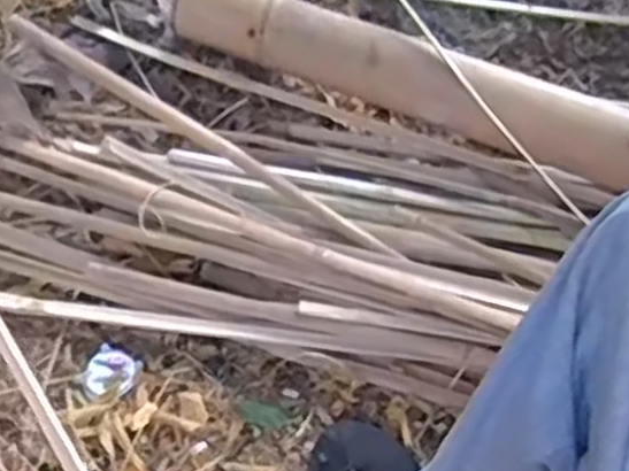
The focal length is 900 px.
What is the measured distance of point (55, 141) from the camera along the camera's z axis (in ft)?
3.197

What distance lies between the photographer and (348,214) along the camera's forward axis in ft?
3.092

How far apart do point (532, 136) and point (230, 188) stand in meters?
0.329

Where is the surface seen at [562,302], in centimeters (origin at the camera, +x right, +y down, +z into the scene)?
(16.2, 4.5, 58.2)

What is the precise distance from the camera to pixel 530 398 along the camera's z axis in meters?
0.574

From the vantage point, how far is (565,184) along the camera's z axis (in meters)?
0.975

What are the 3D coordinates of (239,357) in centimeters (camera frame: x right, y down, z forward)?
(-7.5, 12.6, 91.4)

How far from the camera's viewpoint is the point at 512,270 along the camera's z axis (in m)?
0.899

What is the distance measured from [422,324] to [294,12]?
36.6 cm

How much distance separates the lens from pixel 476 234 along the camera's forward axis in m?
0.960

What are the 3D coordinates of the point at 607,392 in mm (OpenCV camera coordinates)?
(179, 96, 537)

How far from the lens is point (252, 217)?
929 millimetres

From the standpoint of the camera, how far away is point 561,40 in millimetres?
1197

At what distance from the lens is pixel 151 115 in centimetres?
100.0

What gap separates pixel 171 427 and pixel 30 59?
0.443 meters
